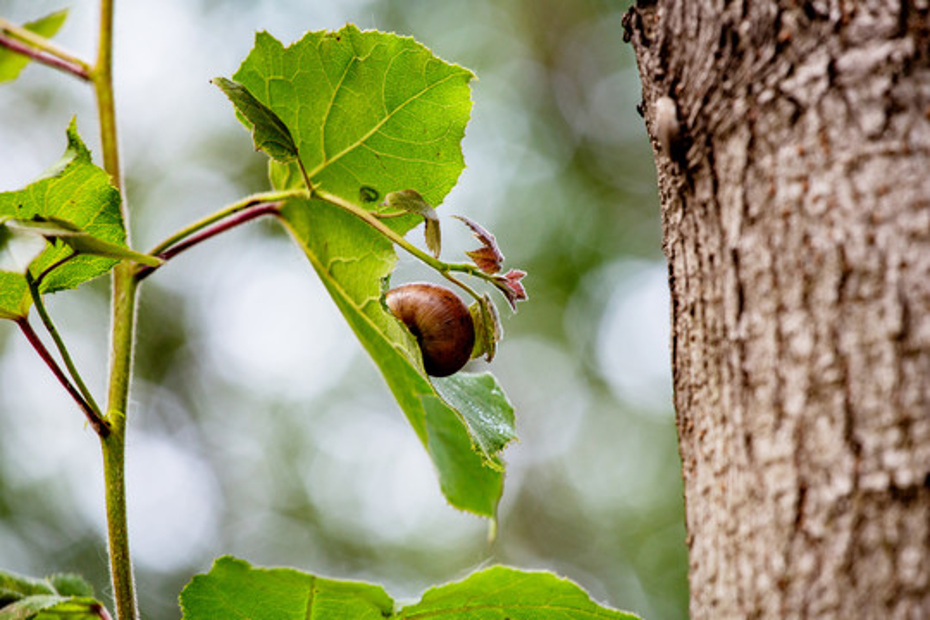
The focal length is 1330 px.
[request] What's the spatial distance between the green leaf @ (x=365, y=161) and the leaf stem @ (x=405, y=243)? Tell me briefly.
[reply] Around 3.9 centimetres.
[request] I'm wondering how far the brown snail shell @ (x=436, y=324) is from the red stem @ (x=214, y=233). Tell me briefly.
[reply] Around 5.2 centimetres.
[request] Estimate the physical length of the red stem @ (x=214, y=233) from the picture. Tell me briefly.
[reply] Around 3.6 centimetres, longest side.
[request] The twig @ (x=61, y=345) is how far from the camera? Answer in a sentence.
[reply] Its depth is about 26.3 centimetres.
